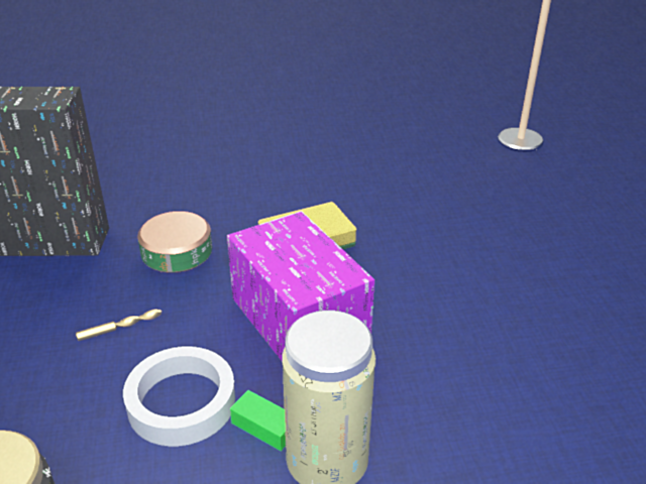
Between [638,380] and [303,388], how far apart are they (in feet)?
1.210

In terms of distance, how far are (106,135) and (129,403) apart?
58.7cm

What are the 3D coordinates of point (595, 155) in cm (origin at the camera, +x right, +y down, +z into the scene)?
(40.7, -12.9, 106.3)

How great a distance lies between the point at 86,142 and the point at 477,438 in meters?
0.530

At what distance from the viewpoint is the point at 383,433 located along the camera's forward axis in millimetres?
642

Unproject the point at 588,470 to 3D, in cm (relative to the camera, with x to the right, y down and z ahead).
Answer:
(22.9, 19.7, 61.1)

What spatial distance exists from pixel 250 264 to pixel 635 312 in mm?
423

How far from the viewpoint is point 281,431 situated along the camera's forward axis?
619 millimetres

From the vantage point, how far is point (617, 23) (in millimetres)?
1541

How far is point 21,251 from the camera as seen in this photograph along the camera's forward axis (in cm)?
84.9

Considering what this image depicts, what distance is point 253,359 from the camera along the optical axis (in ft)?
2.349

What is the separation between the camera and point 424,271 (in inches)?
32.81

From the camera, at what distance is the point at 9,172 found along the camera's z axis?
2.577ft

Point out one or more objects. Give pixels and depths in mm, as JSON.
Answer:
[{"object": "block", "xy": [260, 419], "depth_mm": 629}, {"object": "can", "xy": [175, 242], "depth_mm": 818}]

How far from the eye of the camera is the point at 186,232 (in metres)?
0.835
